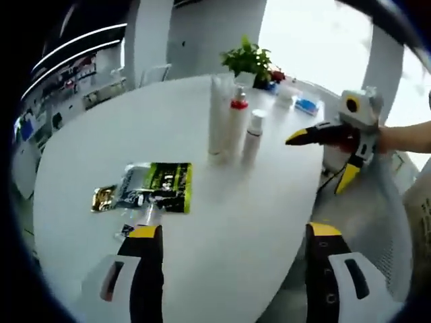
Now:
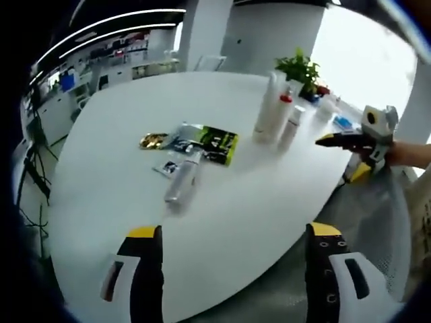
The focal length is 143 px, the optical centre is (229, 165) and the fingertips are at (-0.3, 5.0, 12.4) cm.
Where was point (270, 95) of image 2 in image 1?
[218, 108]
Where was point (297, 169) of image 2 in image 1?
[269, 184]
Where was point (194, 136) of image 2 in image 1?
[143, 182]
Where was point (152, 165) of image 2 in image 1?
[111, 230]
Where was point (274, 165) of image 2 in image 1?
[243, 188]
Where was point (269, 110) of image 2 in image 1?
[221, 125]
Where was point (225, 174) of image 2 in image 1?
[187, 222]
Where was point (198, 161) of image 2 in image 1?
[151, 220]
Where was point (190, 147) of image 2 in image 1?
[141, 199]
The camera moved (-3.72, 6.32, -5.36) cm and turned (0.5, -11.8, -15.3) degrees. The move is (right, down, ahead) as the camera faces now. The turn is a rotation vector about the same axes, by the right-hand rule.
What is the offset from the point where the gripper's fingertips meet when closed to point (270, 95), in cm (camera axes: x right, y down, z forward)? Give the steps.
Match in image 1: (218, 108)
Lens distortion: too large to triangulate
Depth: about 27.3 cm
Right of the camera: about 8.8 cm
Down from the camera: about -15.0 cm
From the fingertips = (right, down, depth) - fingertips = (8.8, -15.0, 27.3) - (-0.3, 5.0, 12.4) = (9.1, -20.0, 14.9) cm
Would closing now pinch that exact spot? no
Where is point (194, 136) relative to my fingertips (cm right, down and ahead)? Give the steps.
Match in image 1: (143, 182)
Lens distortion: noticeable, but triangulation still works here
Corrected for the turn = (143, 182) rotated by (-0.5, 11.8, 15.3) degrees = (177, 164)
Parallax in y = 164 - 136 = 28 px
Pixels from centre = 164 - 165 = -1 px
Depth = (focal length * move down - pixels from centre * move ahead) / parallax = (143 * 6.32 - (-1) * (-5.36)) / 28 = (903.76 - 5.36) / 28 = 898.4 / 28 = 32.1 cm
Right of the camera: about -8.1 cm
Down from the camera: about -6.6 cm
From the fingertips = (right, down, depth) - fingertips = (-8.1, -6.6, 32.1) - (-0.3, 5.0, 12.4) = (-7.8, -11.6, 19.7) cm
Would closing now pinch that exact spot? no
